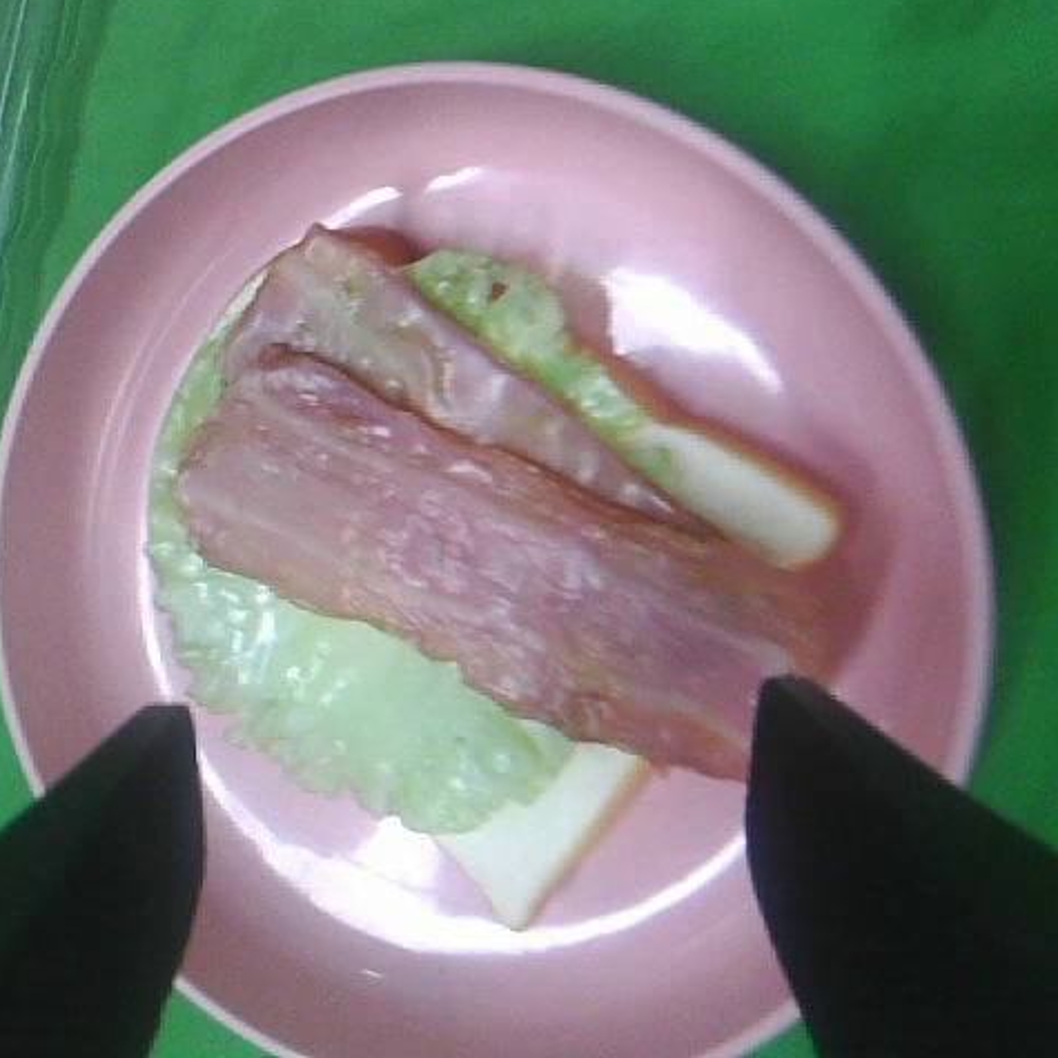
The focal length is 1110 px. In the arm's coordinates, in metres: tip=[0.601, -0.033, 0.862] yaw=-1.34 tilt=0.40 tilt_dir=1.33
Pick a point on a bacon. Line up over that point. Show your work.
Bacon: pixel (622, 629)
Where the gripper would land: (621, 571)
Offset right in the image ≈ 0.001 m
Offset up in the image ≈ -0.010 m
Image right, in the arm's axes = (cos(yaw), sin(yaw)) = (cos(-1.34), sin(-1.34)) = (0.229, -0.973)
Image up, in the arm's axes = (-sin(yaw), cos(yaw)) = (0.973, 0.229)
Move = offset right · image right + offset up · image up = 0.001 · (0.229, -0.973) + (-0.010) · (0.973, 0.229) = (-0.010, -0.003) m
New position = tip + move = (0.601, -0.033) + (-0.010, -0.003) = (0.591, -0.036) m
Length of the move = √((-0.010)² + (-0.003)²) = 0.010 m
Lined up already (within 0.02 m)? 0.010 < 0.02, so yes
